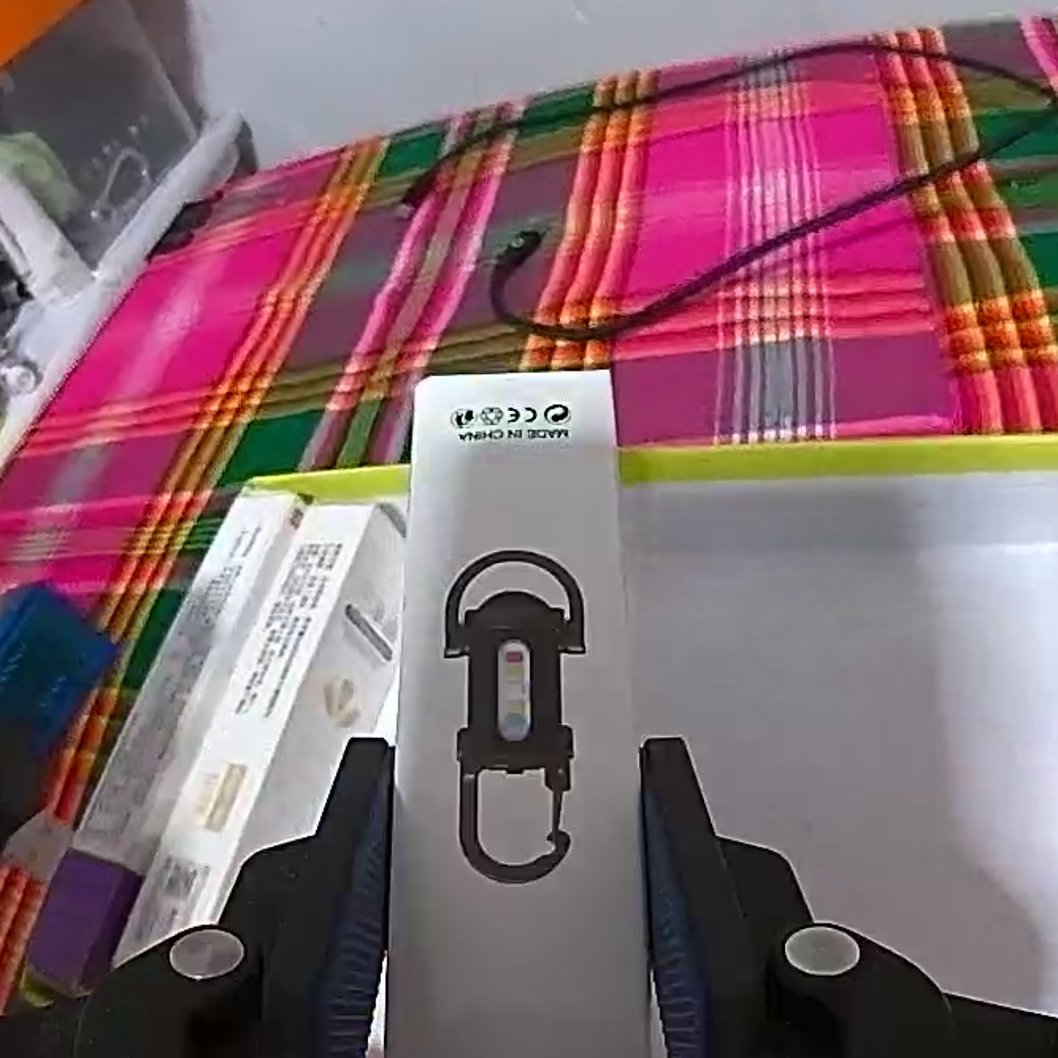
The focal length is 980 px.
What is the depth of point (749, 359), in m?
0.273
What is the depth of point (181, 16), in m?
0.599
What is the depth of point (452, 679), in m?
0.119
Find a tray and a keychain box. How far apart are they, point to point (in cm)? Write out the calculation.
Tray: at (871, 627), depth ≈ 20.1 cm
Keychain box: at (519, 1035), depth ≈ 9.5 cm
Offset across the image ≈ 8.1 cm
Depth offset = 20.1 − 9.5 = 10.6 cm
Distance = √(offset across the image² + depth offset²) = √(8.1² + 10.6²) = 13.3 cm
